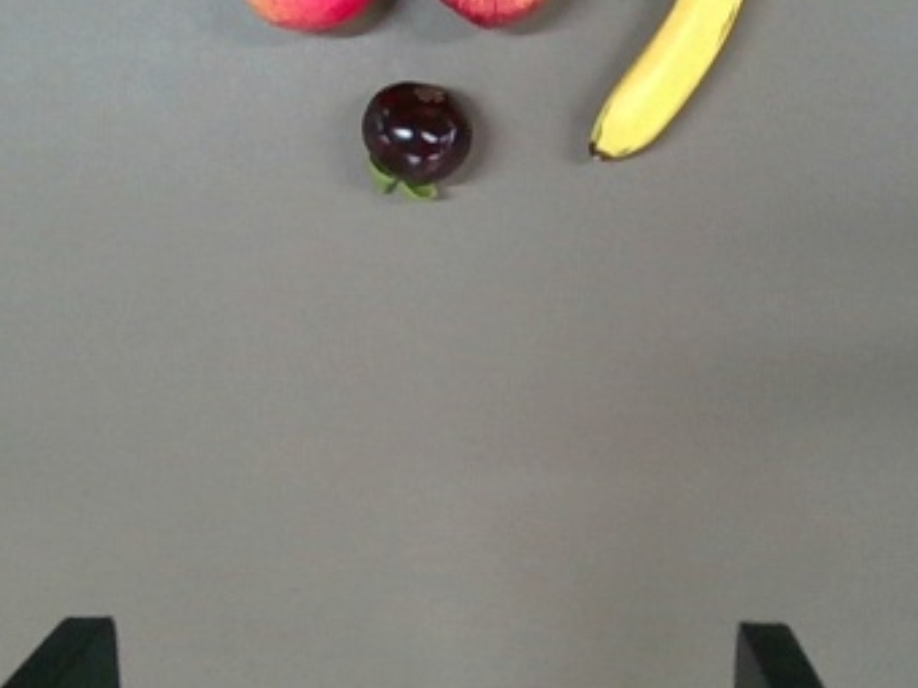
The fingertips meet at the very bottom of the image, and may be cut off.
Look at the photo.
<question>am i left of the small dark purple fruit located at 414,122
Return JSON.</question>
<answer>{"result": false}</answer>
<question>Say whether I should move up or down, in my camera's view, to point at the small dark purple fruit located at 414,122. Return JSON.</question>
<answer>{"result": "up"}</answer>
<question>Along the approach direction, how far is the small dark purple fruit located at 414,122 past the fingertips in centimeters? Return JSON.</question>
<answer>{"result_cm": 41.7}</answer>
